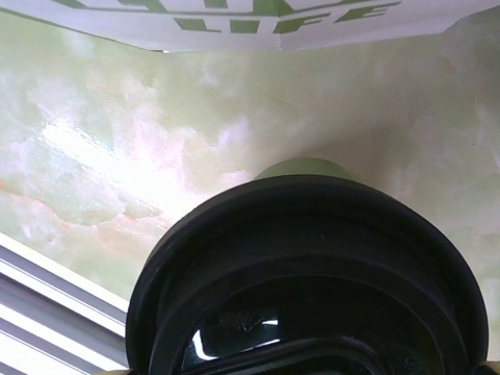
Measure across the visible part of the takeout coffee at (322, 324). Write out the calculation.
Actual span ≈ 8.5 cm
Endpoints: (127, 324), (487, 324)
Span in the image = 487 - 127 = 360 px
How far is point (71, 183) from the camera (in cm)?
20.1
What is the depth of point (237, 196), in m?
0.087
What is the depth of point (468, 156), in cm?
19.2
